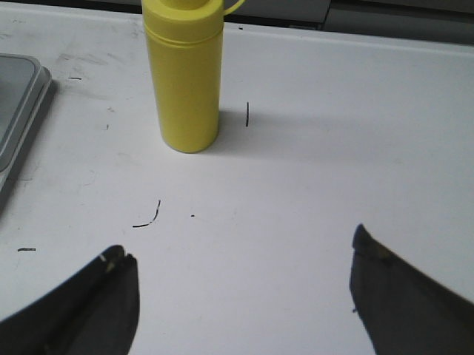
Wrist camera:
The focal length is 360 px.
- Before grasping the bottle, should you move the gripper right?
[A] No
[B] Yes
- A
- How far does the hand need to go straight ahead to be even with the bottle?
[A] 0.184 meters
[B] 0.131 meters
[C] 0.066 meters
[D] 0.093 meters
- A
